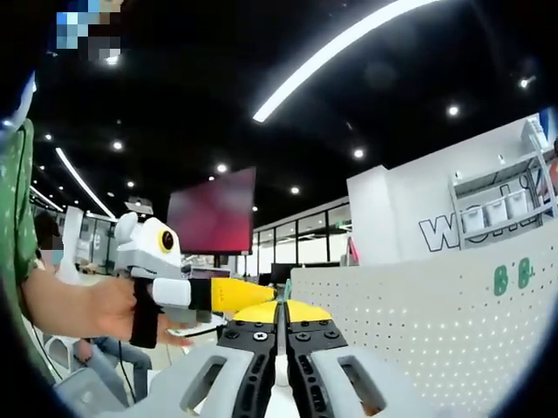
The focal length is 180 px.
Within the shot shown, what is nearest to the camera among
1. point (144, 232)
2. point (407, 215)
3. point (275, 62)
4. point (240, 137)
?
point (144, 232)

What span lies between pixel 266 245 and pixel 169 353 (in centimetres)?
542.9

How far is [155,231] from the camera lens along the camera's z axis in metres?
0.17

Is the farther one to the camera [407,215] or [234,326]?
[407,215]

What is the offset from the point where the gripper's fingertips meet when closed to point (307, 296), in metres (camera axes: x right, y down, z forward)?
(0.053, 0.149, 0.305)

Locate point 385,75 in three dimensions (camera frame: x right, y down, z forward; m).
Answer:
(1.230, -1.664, 1.437)

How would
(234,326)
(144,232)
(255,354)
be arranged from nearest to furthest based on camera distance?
(255,354)
(234,326)
(144,232)

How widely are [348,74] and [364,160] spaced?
1782mm

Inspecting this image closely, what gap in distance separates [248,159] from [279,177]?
2.773 ft

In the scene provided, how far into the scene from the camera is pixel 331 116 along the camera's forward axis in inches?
89.13

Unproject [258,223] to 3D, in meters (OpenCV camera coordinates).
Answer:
(-0.789, 0.263, 6.243)

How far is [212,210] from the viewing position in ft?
2.50

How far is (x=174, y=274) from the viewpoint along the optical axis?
0.597 ft

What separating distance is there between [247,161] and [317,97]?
5.877 feet

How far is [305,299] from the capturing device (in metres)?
0.44

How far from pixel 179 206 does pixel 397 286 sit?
39.32 inches

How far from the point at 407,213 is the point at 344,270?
253.7 cm

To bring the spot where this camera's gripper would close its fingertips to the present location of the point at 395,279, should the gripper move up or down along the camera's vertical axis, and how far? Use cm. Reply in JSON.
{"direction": "down", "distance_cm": 5.5}

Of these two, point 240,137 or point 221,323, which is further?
point 240,137

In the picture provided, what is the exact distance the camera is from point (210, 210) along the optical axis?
30.21 inches

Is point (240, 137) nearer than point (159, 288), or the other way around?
point (159, 288)

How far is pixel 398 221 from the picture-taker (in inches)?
92.13

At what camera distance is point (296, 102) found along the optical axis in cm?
207.9

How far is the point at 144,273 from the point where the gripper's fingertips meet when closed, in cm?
14.1

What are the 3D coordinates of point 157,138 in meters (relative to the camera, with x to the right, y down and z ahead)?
(-2.124, -1.330, 2.422)

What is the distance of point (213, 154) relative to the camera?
9.949 feet

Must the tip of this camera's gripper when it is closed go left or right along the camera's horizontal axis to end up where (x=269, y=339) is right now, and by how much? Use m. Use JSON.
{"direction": "left", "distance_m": 0.017}
